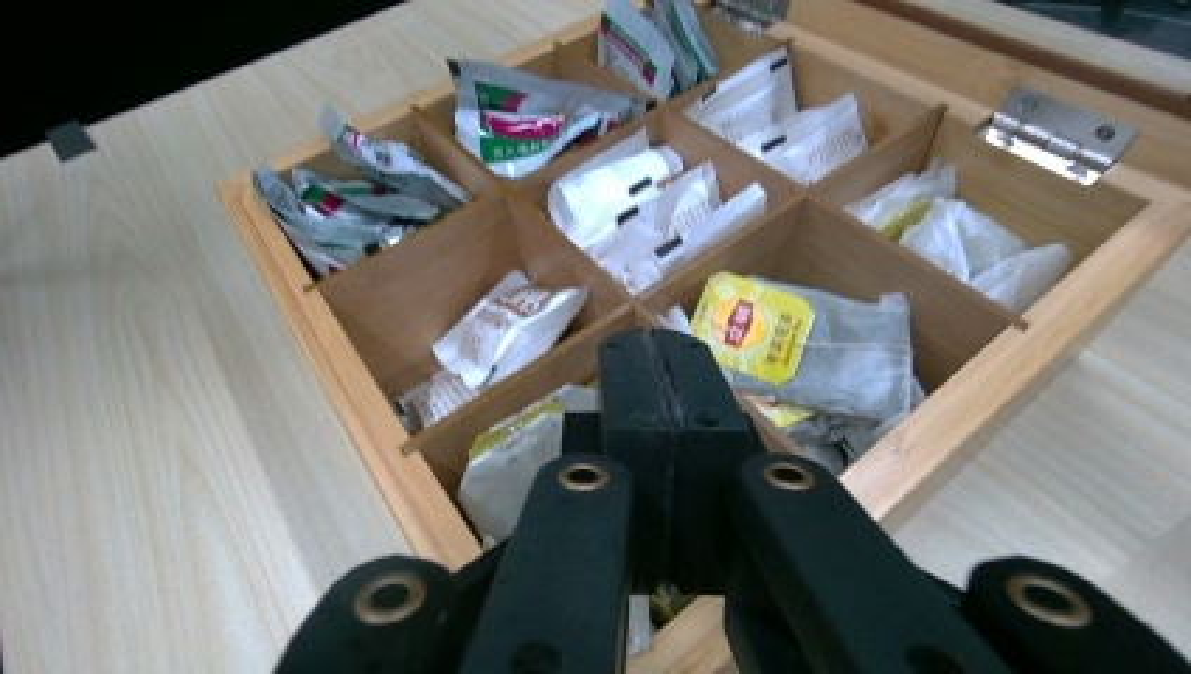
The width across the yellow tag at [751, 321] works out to 32 mm.
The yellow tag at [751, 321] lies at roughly 176 mm from the camera.
